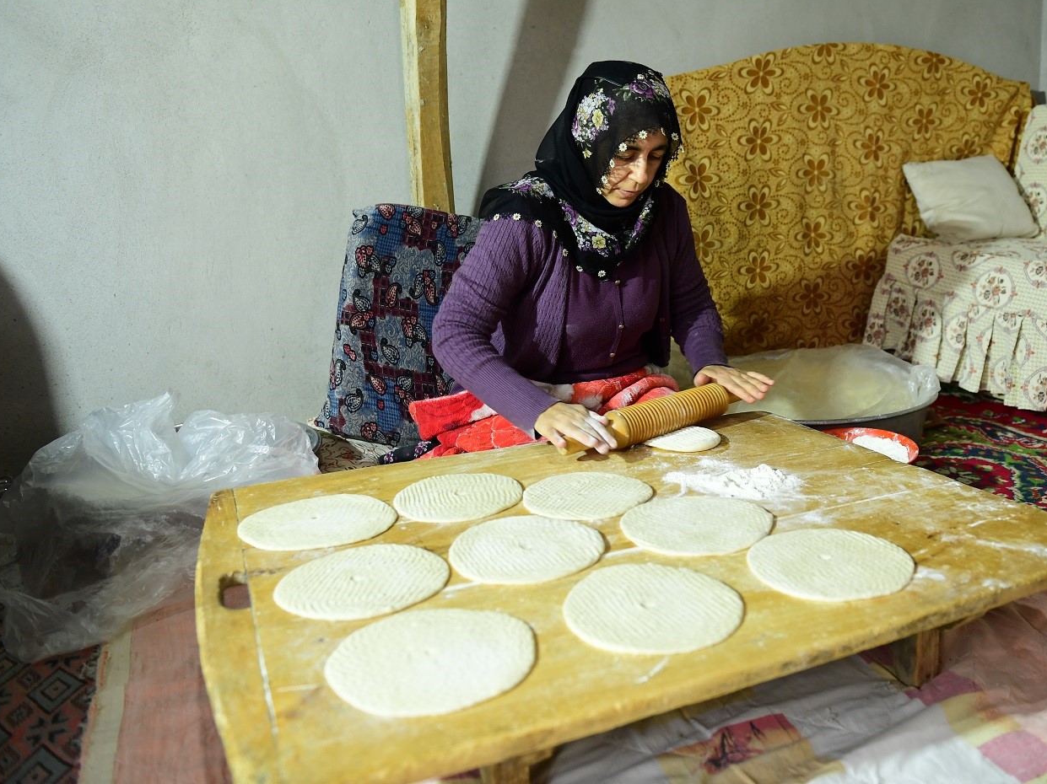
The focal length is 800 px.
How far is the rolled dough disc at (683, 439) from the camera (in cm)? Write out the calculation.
Opposite edges: (648, 445), (718, 434)
Real size ≈ 13.2 cm
Size in the image = √((718 - 648)² + (445 - 434)²) = 71 px
Depth = focal length × real size / size in the image = 800 × 13.2 / 71 = 148.7 cm
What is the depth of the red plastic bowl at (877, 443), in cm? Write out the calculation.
Opposite edges: (830, 429), (914, 460)
Real size ≈ 23.5 cm
Size in the image = √((914 - 830)² + (460 - 429)²) = 90 px
Depth = focal length × real size / size in the image = 800 × 23.5 / 90 = 208.9 cm
